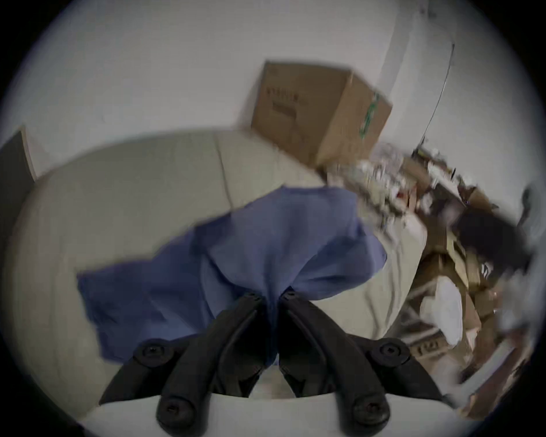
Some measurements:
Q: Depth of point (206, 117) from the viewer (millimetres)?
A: I'd say 787 millimetres.
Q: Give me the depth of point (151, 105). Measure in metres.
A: Somewhere near 0.548 metres.
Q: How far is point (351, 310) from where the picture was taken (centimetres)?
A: 27.7 centimetres.
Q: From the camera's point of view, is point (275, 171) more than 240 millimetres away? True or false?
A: True.
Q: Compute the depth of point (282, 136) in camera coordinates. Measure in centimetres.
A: Point (282, 136) sits about 78.1 centimetres away.
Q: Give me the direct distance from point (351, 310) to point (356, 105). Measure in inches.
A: About 29.1 inches, straight-line.
